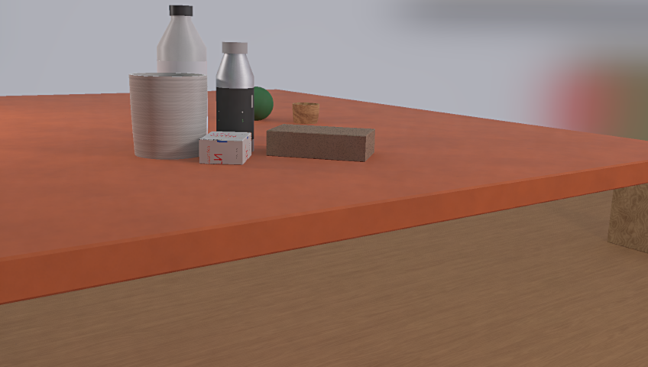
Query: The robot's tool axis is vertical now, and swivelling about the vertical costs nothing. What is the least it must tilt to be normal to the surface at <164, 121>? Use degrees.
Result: 88
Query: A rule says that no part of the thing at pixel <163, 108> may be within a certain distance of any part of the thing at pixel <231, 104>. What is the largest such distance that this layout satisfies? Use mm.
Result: 12
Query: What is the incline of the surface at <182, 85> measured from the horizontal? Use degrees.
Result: 89
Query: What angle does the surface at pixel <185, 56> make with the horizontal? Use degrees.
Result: 90
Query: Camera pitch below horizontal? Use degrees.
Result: 12
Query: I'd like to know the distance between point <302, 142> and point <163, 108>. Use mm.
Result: 158
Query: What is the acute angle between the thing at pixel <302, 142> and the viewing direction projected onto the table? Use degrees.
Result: 77
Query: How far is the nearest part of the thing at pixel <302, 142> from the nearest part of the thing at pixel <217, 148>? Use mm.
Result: 17
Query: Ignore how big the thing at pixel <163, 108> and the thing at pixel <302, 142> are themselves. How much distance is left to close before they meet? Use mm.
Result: 70
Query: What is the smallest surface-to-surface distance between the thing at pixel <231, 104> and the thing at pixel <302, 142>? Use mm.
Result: 24
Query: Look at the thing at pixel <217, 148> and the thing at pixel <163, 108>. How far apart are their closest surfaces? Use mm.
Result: 6
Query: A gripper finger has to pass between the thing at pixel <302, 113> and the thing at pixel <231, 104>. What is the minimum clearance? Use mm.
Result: 262
